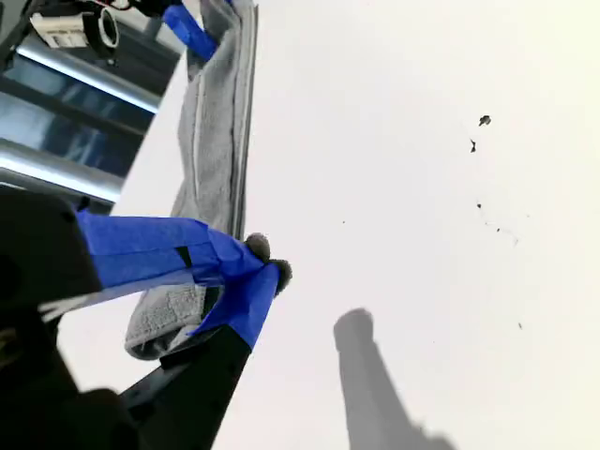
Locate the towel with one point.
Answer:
[211,141]

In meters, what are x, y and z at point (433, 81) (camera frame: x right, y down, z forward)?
(0.049, -0.054, 0.160)

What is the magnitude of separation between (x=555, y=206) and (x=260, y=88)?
23.8 centimetres

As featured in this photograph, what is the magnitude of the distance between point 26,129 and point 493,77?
292.4cm

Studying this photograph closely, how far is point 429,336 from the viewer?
12.7 cm

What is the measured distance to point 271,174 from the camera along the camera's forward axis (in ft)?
0.807

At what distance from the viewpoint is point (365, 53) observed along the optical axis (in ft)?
0.673

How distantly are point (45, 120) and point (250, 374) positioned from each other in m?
2.891

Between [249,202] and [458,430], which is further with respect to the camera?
[249,202]

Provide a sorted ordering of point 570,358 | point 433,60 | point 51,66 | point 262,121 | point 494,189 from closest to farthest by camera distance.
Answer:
point 570,358
point 494,189
point 433,60
point 262,121
point 51,66

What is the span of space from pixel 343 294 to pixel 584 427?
8.7cm

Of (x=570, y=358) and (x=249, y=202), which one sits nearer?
(x=570, y=358)

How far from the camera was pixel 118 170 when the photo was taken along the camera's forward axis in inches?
115.96

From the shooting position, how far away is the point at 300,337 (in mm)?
176

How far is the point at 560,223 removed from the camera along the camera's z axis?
0.107 m

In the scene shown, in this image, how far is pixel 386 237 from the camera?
154 mm

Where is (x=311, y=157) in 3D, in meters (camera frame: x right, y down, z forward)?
(0.004, -0.034, 0.215)

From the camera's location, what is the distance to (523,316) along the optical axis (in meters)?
0.107
